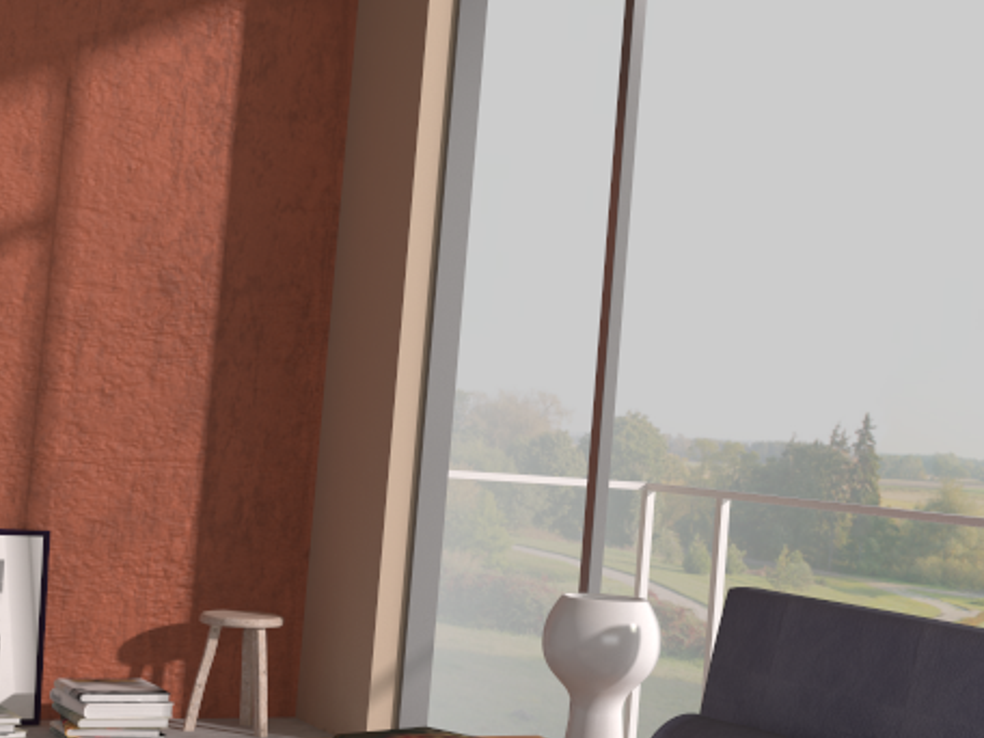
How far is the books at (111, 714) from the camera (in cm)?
532.6
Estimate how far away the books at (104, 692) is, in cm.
533.5
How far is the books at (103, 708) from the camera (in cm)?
532.8
